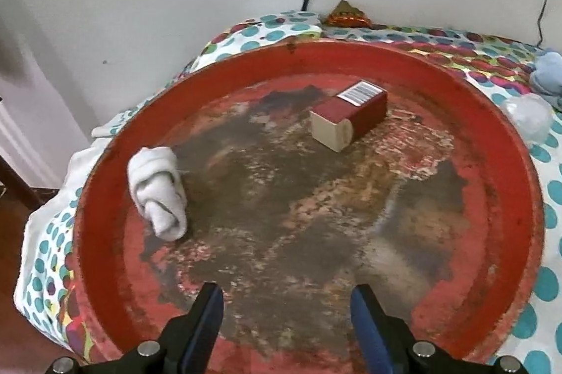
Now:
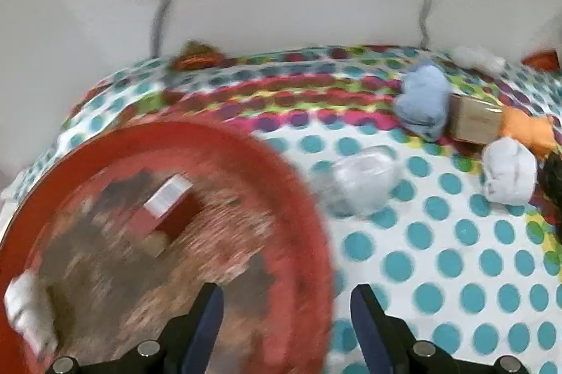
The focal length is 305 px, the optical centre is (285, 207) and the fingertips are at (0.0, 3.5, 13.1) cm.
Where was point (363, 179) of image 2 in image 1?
[530, 113]
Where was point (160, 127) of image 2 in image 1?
[338, 48]
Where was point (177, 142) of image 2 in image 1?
[351, 67]
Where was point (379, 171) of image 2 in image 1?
[539, 112]
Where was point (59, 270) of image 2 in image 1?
[198, 162]
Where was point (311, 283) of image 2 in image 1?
[502, 189]
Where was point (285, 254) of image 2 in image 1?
[471, 164]
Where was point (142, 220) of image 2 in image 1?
[337, 106]
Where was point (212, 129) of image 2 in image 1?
[398, 54]
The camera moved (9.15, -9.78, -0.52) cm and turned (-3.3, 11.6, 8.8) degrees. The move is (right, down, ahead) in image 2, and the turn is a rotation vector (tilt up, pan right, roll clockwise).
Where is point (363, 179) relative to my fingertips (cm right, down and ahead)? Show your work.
In image 1: (530, 113)
Lens distortion: too large to triangulate
Estimated depth ≈ 22.1 cm
Right of the camera ≈ 5.8 cm
Down from the camera ≈ -2.1 cm
From the fingertips = (right, down, depth) − fingertips = (5.8, -2.1, 22.1) − (0.0, 3.5, 13.1) = (5.8, -5.6, 9.0) cm
Between the fingers? no
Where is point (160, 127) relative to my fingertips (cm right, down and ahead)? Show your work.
In image 1: (338, 48)
Lens distortion: too large to triangulate
Estimated depth ≈ 27.2 cm
Right of the camera ≈ -12.2 cm
Down from the camera ≈ -7.9 cm
From the fingertips = (right, down, depth) − fingertips = (-12.2, -7.9, 27.2) − (0.0, 3.5, 13.1) = (-12.2, -11.4, 14.1) cm
Between the fingers? no
